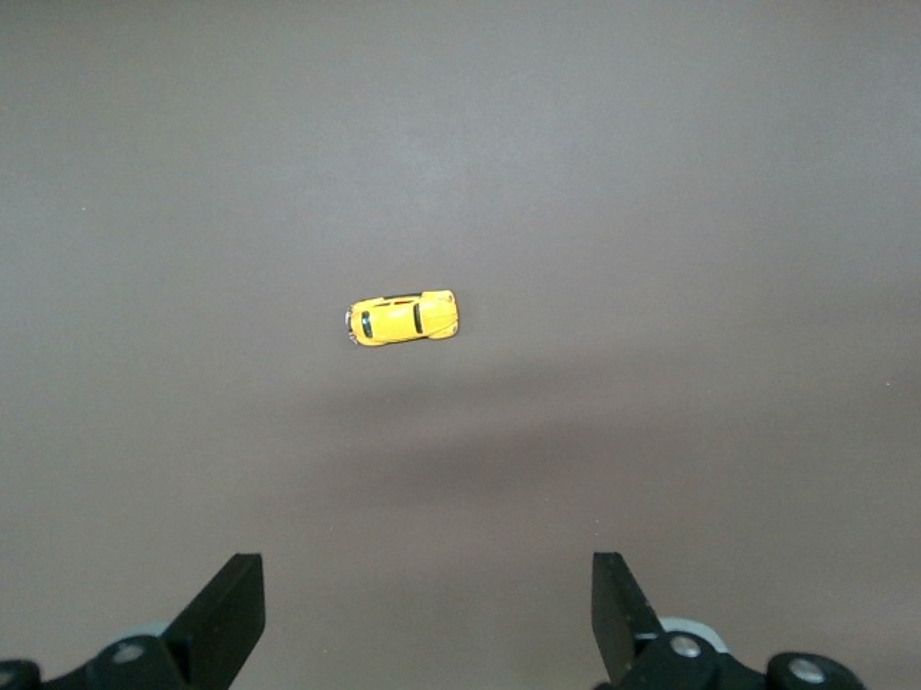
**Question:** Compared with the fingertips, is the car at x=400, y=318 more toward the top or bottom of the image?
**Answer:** Top.

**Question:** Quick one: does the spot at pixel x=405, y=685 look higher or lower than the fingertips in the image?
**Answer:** Lower.

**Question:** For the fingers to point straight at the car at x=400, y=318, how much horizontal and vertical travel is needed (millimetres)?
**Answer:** Left 52 mm, then up 61 mm.

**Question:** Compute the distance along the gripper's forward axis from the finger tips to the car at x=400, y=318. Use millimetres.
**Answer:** 378 mm.

